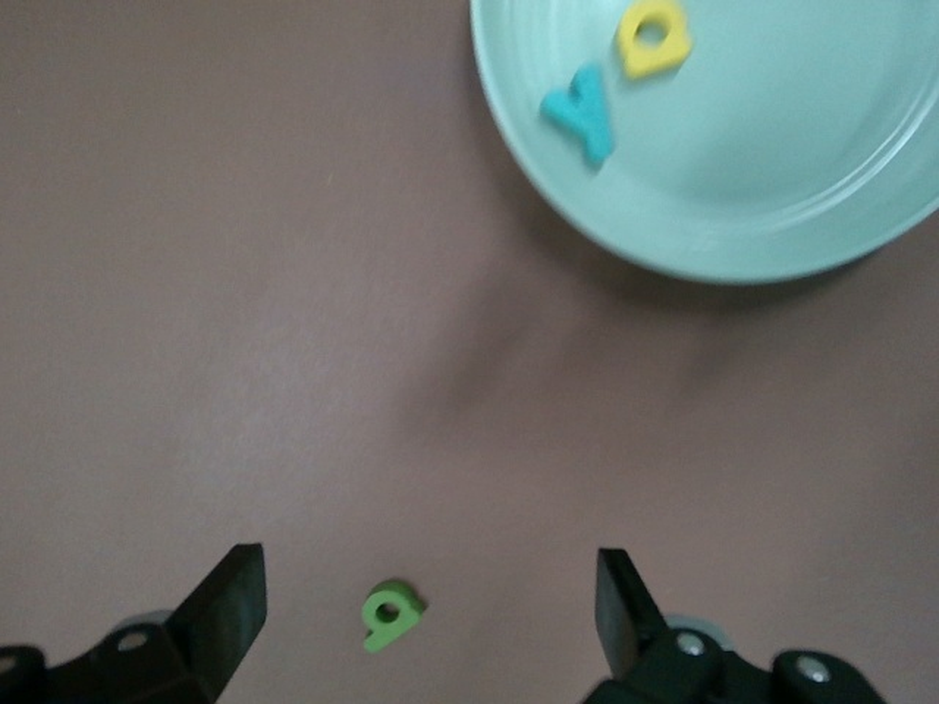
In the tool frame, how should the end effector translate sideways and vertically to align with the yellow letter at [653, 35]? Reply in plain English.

The alignment correction needed for the yellow letter at [653, 35] in the gripper's own frame is 0.079 m to the right and 0.173 m up.

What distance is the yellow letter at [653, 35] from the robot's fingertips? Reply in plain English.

Measured at the fingertips, my distance to the yellow letter at [653, 35] is 0.202 m.

